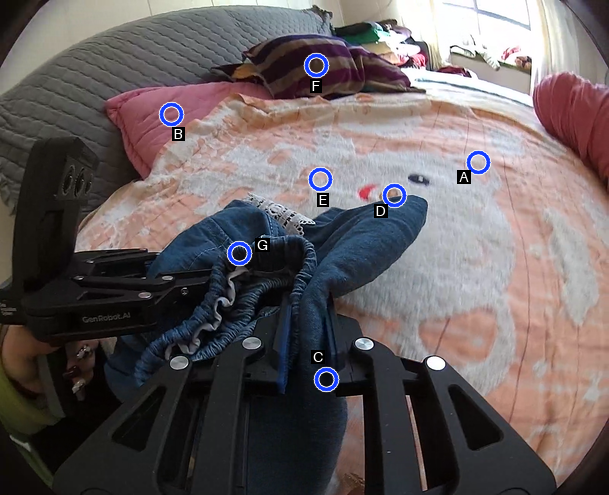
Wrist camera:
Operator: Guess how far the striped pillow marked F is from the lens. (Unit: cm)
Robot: 55.6
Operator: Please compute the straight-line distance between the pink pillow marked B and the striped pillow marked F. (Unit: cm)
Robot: 44.0
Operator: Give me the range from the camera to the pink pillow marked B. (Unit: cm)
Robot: 48.1
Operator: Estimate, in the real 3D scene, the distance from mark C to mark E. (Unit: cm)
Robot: 28.1
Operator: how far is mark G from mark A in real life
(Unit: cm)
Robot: 39.0
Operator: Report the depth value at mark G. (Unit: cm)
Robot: 12.9
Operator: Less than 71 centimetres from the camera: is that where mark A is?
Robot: Yes.
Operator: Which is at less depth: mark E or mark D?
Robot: mark D
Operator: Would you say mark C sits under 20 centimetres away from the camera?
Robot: Yes.
